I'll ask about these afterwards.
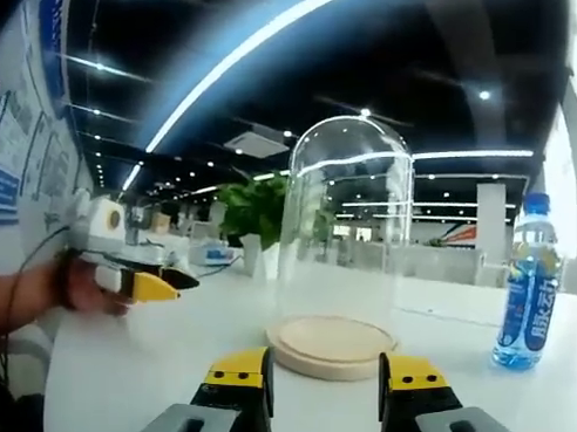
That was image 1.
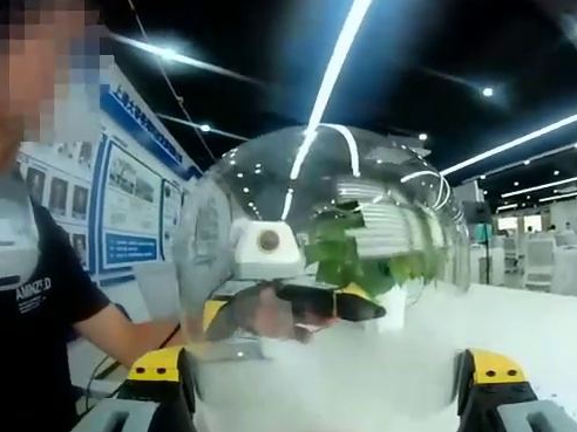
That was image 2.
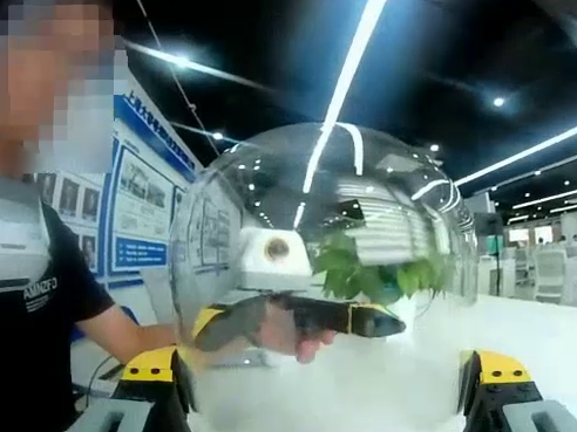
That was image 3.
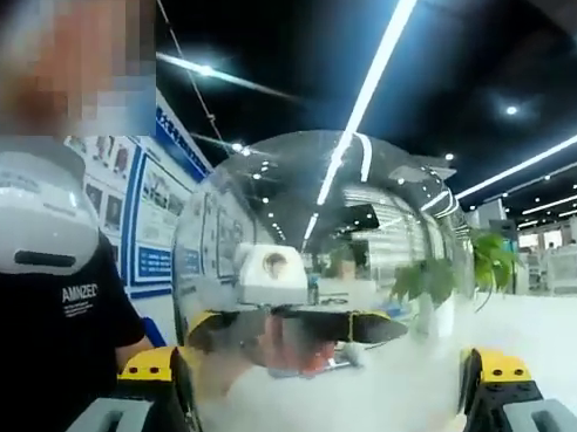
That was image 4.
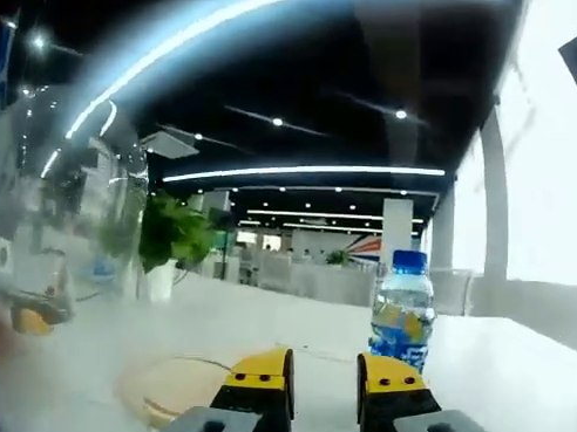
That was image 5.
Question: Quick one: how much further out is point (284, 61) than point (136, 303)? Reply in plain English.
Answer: by 176.6 cm

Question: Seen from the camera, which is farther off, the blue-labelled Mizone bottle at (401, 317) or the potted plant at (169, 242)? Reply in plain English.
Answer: The potted plant is the farther one.

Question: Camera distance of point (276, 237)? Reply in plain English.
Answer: About 489.2 cm from the camera.

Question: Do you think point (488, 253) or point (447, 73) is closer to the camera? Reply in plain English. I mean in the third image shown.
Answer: Point (447, 73) is in front.

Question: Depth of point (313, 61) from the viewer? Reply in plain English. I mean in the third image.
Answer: It's 216.0 cm away.

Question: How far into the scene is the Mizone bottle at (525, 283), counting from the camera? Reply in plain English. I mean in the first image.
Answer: Somewhere near 16.6 cm.

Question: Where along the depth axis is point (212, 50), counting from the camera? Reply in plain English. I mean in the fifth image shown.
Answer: That's 219.3 cm.

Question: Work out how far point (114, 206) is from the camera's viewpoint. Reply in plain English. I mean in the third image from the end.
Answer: 171.7 cm or so.

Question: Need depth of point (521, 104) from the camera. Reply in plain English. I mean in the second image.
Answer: Approximately 191.8 cm.

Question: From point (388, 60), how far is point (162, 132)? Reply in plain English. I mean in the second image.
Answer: Just about 280.7 cm.

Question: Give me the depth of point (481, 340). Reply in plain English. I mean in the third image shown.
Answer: Close to 40.2 cm.

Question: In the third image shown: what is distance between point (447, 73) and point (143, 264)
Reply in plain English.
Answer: It comes to 372.1 cm.

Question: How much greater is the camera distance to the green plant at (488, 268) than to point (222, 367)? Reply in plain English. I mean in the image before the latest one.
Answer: 34.8 cm behind.

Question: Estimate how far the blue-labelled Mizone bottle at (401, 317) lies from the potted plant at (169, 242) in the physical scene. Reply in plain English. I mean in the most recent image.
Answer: It's about 56.4 cm.

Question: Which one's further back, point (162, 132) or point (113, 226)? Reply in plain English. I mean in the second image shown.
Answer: I'd go with point (162, 132).

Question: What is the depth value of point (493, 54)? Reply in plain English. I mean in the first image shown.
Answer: That's 150.2 cm.

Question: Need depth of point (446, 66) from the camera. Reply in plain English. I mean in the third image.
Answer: 184.5 cm from the camera.

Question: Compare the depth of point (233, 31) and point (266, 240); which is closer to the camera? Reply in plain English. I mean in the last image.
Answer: Going with point (233, 31).

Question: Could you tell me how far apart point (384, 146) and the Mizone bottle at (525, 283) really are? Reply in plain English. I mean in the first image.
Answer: That's roughly 22.1 cm.

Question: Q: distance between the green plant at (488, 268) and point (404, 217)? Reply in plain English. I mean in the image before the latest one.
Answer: About 54.1 cm, straight-line.

